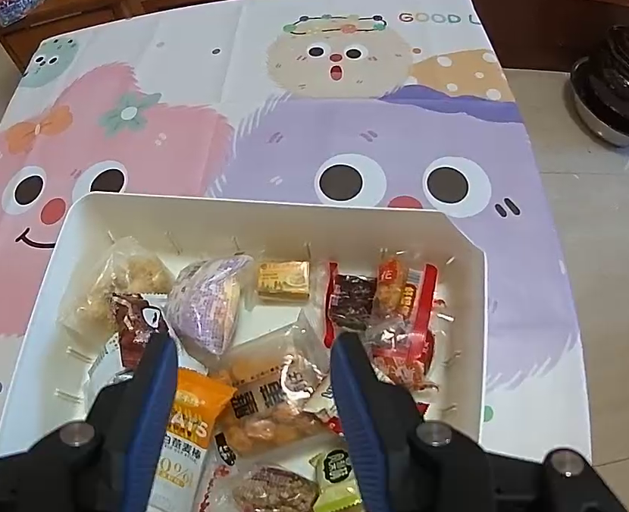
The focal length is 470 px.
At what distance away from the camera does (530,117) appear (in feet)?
4.197

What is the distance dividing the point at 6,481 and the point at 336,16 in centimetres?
59.4

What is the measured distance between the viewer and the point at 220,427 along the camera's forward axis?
293mm

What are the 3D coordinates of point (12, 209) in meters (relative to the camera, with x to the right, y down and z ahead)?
(-0.344, -0.049, 0.448)

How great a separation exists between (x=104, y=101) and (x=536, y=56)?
4.461ft

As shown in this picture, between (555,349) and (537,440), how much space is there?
75mm

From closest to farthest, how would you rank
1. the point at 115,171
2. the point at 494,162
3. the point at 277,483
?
1. the point at 277,483
2. the point at 494,162
3. the point at 115,171

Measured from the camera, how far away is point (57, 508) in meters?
0.059

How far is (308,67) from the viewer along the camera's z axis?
0.498 meters

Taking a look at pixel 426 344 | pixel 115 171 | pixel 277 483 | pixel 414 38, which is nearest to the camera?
pixel 277 483

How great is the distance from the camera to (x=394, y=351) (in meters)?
0.318

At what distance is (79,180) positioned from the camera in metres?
0.456

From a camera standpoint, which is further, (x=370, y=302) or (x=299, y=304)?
(x=299, y=304)

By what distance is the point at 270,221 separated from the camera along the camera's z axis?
0.335m

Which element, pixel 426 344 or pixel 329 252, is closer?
pixel 426 344

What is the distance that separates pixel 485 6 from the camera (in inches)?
44.84

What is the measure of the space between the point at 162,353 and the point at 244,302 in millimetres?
264

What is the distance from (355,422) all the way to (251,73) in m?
0.477

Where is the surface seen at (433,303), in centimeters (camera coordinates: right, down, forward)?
(9.4, 3.7, 35.6)

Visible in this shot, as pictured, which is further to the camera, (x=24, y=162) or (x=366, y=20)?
(x=366, y=20)

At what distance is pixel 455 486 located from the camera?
6.9cm

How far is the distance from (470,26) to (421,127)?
0.196 m

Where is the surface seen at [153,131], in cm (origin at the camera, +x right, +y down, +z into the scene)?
(-17.6, -13.7, 47.5)
